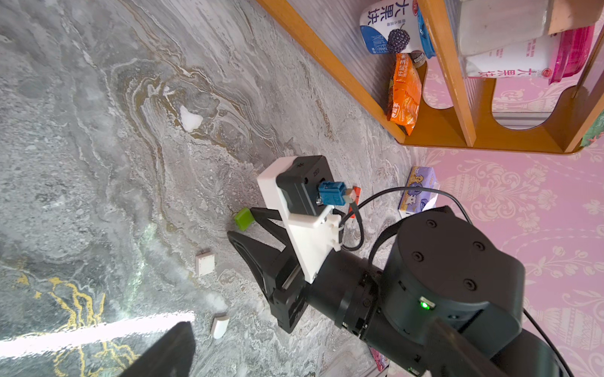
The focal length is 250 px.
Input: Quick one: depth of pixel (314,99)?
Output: roughly 35.0 cm
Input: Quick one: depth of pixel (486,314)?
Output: roughly 13.0 cm
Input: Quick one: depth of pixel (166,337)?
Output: roughly 8.3 cm
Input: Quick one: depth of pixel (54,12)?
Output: roughly 15.8 cm
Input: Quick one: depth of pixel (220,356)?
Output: roughly 28.9 cm
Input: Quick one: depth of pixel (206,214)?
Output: roughly 25.3 cm
